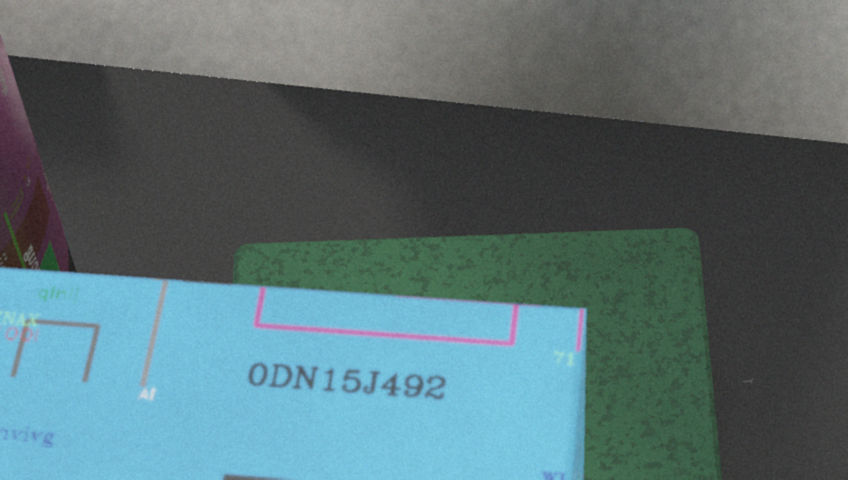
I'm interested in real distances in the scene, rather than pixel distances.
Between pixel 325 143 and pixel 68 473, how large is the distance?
0.779ft

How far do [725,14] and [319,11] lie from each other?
3.55 inches

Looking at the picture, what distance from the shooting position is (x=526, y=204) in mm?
490

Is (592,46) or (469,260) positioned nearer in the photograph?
(469,260)

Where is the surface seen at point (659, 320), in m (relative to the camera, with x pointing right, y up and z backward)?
(0.045, -0.016, -0.424)

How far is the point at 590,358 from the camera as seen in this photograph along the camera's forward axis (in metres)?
0.420

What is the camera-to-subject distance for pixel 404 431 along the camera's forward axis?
273 mm

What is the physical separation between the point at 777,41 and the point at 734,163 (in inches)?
1.36

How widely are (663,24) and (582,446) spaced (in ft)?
0.610

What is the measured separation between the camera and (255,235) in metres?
0.489

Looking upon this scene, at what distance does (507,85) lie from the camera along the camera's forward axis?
500 millimetres

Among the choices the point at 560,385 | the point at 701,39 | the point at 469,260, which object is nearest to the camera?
the point at 560,385

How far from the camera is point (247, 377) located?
27.9 centimetres

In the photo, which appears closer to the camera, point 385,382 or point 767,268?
point 385,382

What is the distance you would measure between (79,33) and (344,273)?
11.5 cm

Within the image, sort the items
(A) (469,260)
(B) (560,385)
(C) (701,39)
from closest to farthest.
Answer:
(B) (560,385) → (A) (469,260) → (C) (701,39)

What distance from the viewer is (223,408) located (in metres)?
0.276

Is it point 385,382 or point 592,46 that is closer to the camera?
point 385,382

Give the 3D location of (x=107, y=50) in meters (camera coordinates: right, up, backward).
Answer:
(-0.074, 0.044, -0.515)

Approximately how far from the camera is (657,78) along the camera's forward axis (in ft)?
1.602

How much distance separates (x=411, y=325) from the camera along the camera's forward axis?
0.282 metres

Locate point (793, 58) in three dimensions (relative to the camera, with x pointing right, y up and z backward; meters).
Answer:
(0.080, 0.039, -0.475)

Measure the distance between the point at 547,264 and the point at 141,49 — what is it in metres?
0.130
